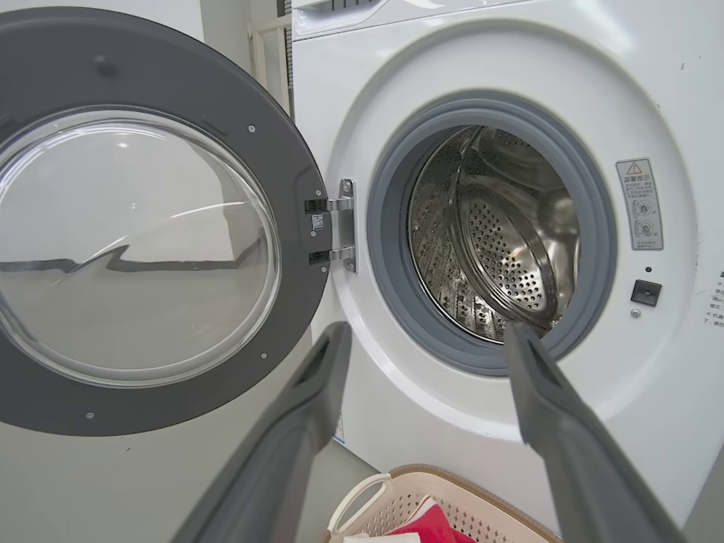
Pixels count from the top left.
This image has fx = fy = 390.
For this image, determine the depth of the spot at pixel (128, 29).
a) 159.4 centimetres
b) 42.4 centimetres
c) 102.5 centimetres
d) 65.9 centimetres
b
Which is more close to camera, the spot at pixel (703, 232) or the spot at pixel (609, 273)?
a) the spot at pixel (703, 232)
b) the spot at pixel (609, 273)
a
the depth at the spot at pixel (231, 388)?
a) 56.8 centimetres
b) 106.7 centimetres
a
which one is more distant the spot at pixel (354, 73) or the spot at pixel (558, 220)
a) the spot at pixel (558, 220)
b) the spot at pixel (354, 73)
a
